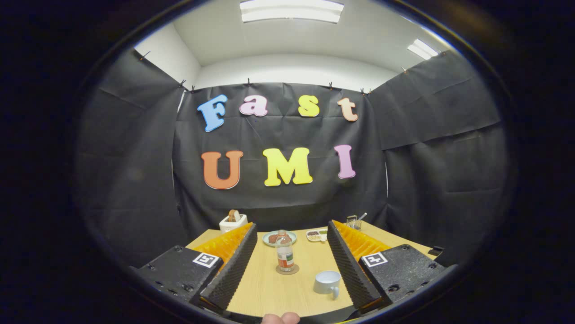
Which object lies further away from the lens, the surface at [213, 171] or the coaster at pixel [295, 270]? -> the surface at [213, 171]
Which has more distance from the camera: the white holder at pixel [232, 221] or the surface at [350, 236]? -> the white holder at pixel [232, 221]
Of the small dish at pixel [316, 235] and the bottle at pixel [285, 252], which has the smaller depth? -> the bottle
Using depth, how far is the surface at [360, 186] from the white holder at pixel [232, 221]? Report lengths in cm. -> 98.9 centimeters
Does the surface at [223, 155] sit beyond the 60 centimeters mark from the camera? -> yes
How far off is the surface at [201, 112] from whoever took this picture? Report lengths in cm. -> 100.9 centimeters
